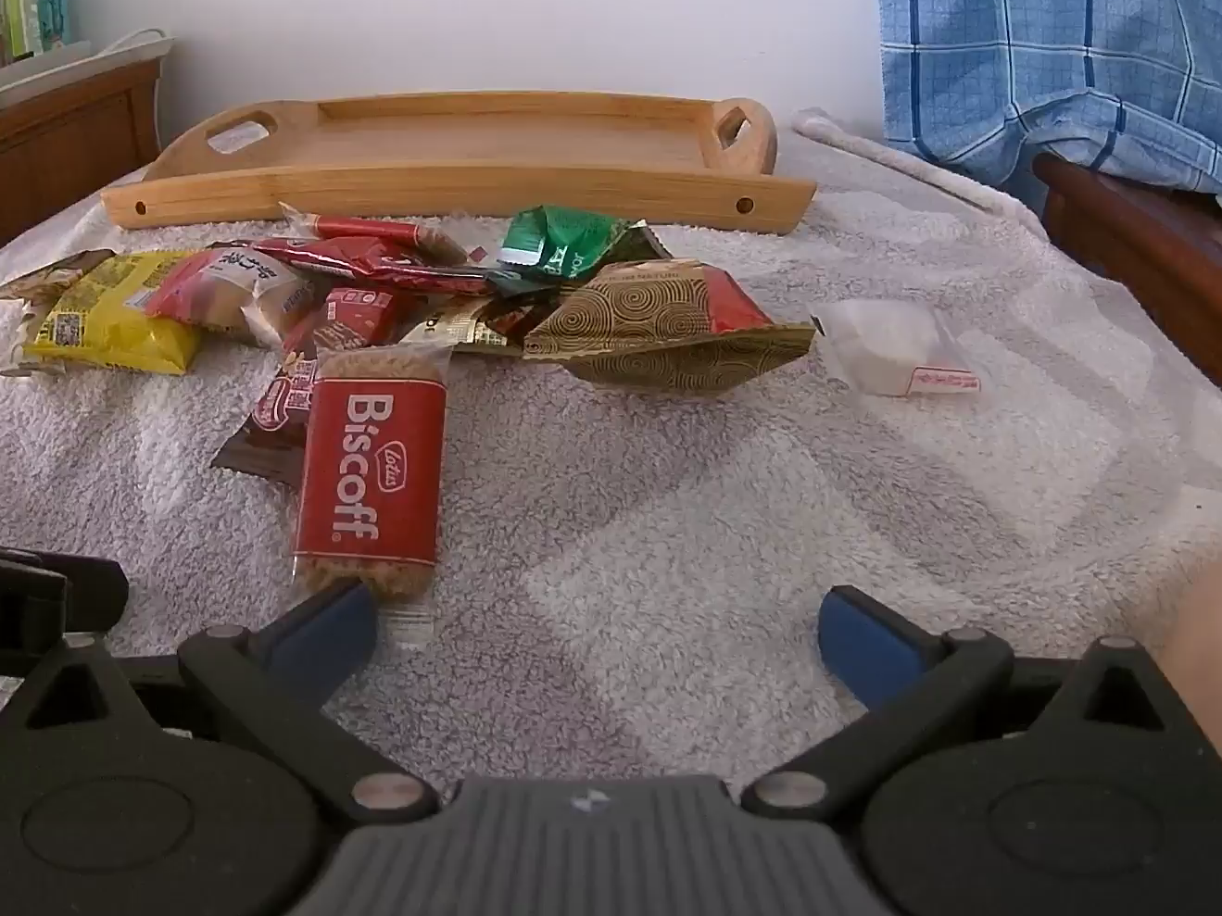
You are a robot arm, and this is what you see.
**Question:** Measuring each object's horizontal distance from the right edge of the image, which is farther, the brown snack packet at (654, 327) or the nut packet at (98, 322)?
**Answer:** the nut packet

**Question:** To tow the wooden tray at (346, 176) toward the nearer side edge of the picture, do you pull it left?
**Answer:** yes

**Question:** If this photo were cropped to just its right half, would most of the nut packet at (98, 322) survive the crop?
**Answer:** no

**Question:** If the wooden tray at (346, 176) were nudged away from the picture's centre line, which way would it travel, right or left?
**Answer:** left

